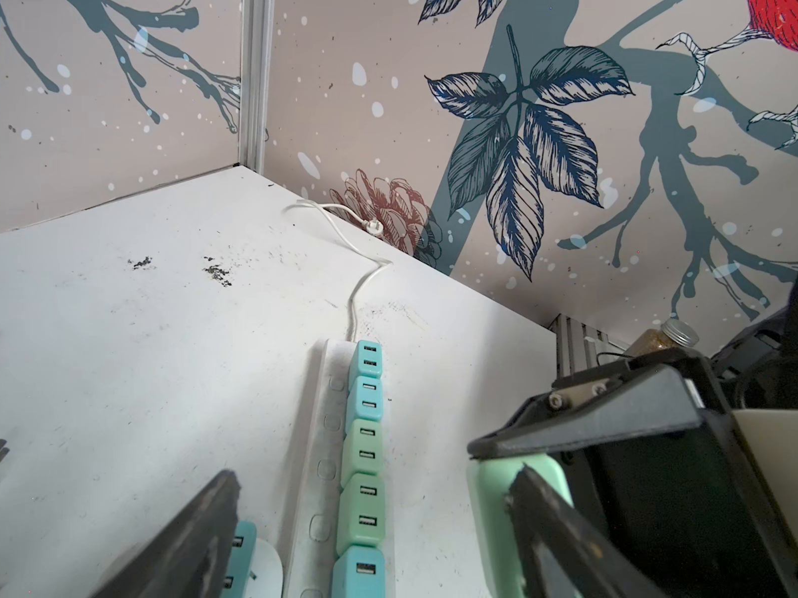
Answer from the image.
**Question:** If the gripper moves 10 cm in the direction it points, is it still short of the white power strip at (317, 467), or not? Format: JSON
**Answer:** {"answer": true}

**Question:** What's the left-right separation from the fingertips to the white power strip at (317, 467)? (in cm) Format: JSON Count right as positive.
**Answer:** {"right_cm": -4.6}

